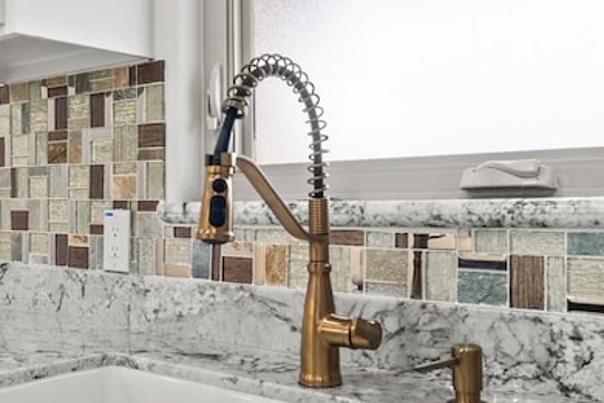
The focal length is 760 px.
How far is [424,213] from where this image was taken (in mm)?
1031

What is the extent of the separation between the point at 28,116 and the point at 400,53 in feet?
2.78

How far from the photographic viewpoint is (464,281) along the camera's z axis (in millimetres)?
1019

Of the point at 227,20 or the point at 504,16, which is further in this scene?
the point at 227,20

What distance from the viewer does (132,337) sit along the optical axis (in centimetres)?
133

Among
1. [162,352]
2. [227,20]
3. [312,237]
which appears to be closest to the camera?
[312,237]

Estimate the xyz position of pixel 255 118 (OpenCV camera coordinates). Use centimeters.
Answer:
(-9, -16, 142)

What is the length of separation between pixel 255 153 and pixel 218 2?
0.96ft

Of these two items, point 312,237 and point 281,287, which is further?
point 281,287

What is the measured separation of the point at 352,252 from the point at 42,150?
2.63ft

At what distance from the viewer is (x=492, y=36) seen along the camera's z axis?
114 cm

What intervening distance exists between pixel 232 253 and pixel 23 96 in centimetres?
68

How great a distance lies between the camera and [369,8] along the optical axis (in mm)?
1275

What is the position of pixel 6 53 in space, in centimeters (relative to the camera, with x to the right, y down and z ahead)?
(-55, -28, 140)

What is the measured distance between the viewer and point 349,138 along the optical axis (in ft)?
4.24

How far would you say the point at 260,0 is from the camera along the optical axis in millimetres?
1418

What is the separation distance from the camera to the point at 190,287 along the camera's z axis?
4.36 ft

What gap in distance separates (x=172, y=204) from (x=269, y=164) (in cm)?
19

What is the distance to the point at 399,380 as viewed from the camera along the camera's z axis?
103 cm

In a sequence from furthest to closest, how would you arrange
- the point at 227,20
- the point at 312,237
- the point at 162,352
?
the point at 227,20 > the point at 162,352 > the point at 312,237

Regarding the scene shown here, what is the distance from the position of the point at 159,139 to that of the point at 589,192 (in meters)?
0.75

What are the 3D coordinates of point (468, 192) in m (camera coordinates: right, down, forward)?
(0.23, -0.01, 1.07)

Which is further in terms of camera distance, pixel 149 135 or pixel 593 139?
pixel 149 135
